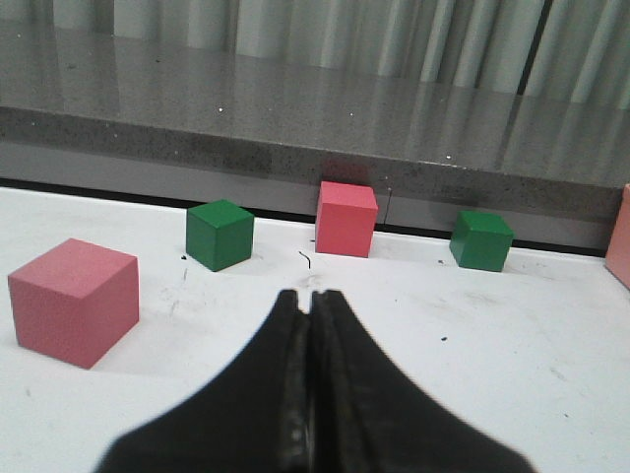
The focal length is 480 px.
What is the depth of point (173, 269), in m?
0.465
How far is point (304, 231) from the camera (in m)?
0.573
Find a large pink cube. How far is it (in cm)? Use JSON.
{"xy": [73, 301], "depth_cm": 31.6}
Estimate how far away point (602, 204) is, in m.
0.576
